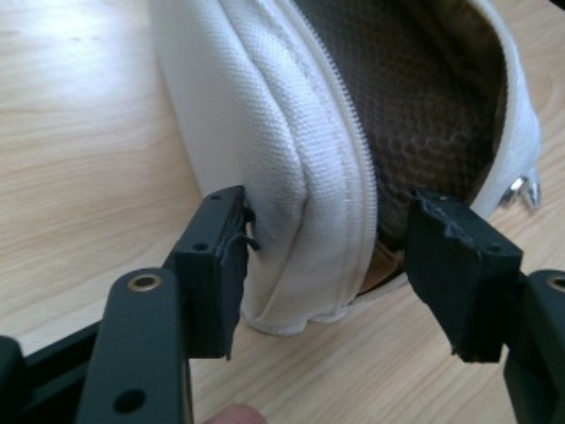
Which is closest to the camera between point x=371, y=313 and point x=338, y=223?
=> Point x=338, y=223.
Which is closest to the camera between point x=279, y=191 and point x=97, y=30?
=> Point x=279, y=191.
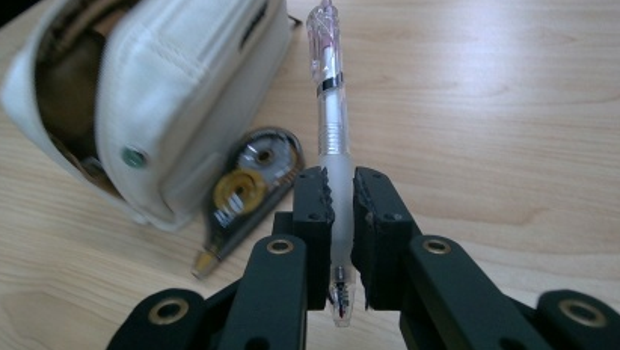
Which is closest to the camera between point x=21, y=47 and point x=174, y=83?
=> Point x=174, y=83.
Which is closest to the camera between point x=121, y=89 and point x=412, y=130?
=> Point x=121, y=89.
